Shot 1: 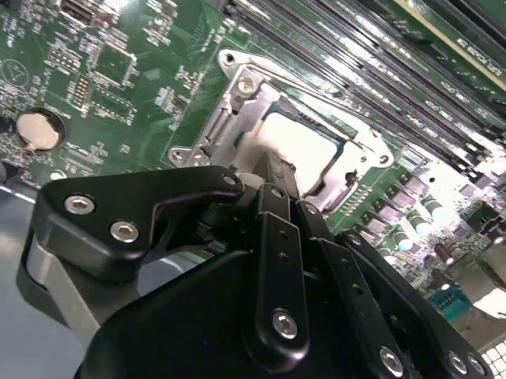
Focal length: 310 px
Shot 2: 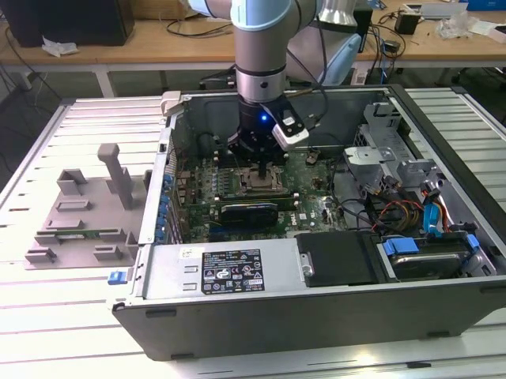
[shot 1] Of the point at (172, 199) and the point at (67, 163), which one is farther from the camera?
The point at (67, 163)
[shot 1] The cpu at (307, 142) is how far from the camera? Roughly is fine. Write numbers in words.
One hundred fifty-six millimetres
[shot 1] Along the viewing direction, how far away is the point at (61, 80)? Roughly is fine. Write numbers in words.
One hundred fifty millimetres
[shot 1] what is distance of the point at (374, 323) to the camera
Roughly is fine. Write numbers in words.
Seventy-seven millimetres
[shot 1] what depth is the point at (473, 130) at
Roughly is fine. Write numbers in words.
One hundred fifty-five millimetres
